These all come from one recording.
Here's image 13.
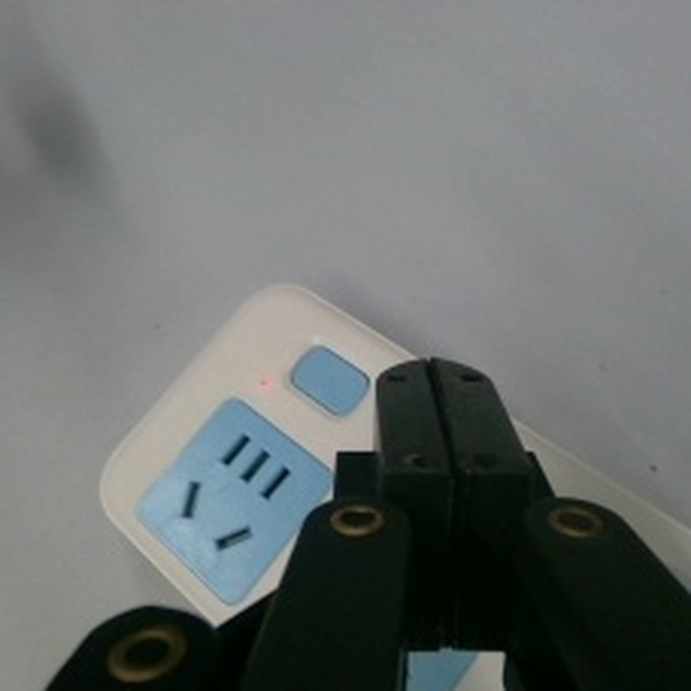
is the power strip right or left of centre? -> left
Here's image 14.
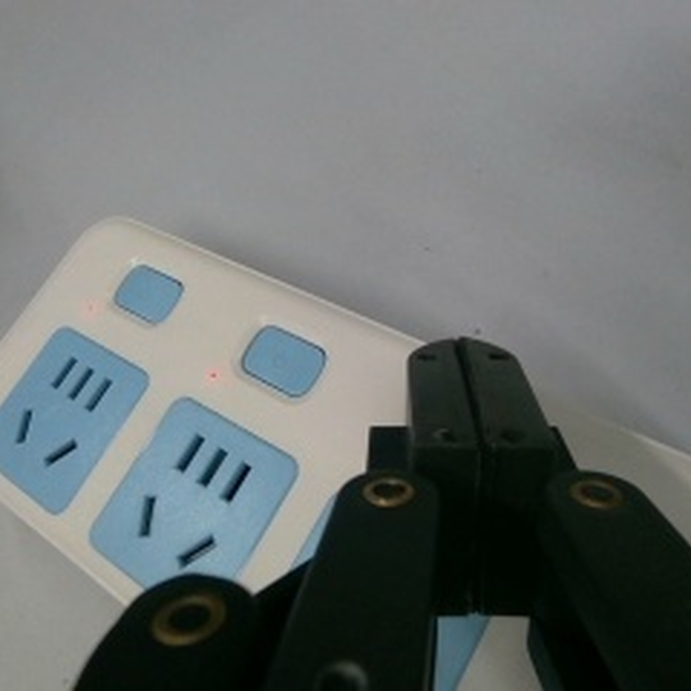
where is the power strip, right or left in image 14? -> left
